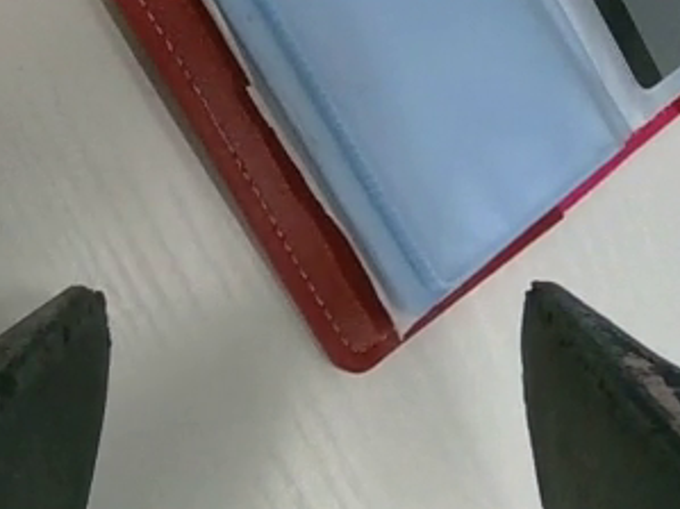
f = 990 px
<question>Estimate the distance between the camera and the spot at column 146, row 373. Give it in cm. Return JSON.</question>
<answer>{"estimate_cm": 17.0}</answer>
<question>How far into the scene is the spot at column 242, row 96, counting from the camera? Give it in cm. Return JSON.</question>
<answer>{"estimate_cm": 17.4}</answer>
<question>Which of the spot at column 319, row 255 and the spot at column 624, row 217 is at the greater distance from the camera? Return JSON.</question>
<answer>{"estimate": "spot at column 624, row 217"}</answer>
<question>Estimate how far the spot at column 146, row 373 lies from the spot at column 665, row 187 in the physical scene. Give it in cm. Return JSON.</question>
<answer>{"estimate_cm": 12.4}</answer>
<question>Is the camera more than 6.8 centimetres away from the spot at column 119, row 203? Return JSON.</question>
<answer>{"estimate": true}</answer>
<question>Could you estimate how far the spot at column 424, row 139 is from the camera? Give it in cm. Return JSON.</question>
<answer>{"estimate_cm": 18.5}</answer>
<question>Depth estimate for the spot at column 665, row 187, please. Give it in cm. Return JSON.</question>
<answer>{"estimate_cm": 22.3}</answer>
<question>Please give distance of the spot at column 319, row 255 from the spot at column 424, row 139. Give it in cm. Return JSON.</question>
<answer>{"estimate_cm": 3.0}</answer>
